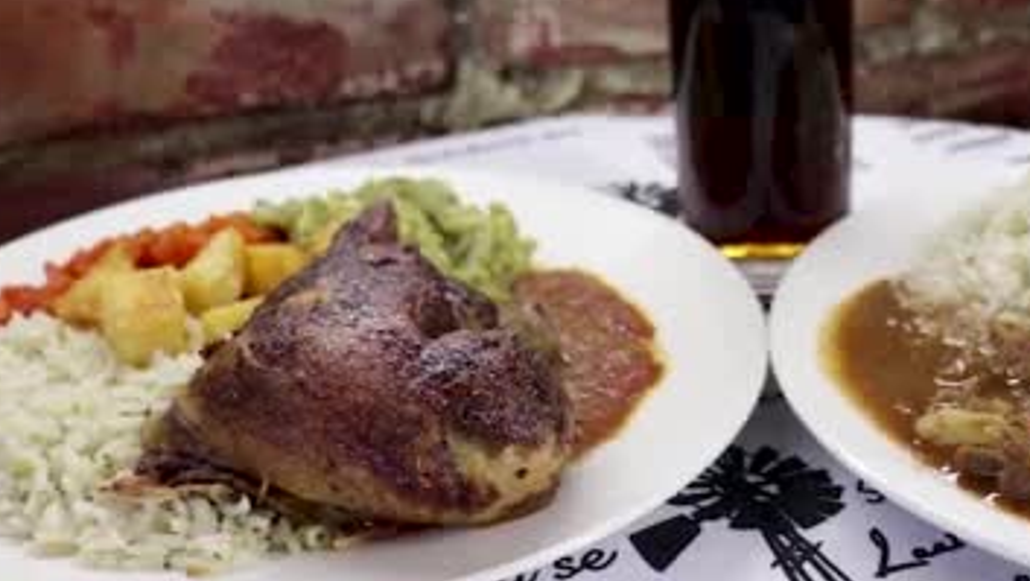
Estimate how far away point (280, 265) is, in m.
0.62
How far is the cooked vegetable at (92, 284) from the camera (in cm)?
58.9
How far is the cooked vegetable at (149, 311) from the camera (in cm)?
57.1
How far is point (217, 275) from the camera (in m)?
0.60
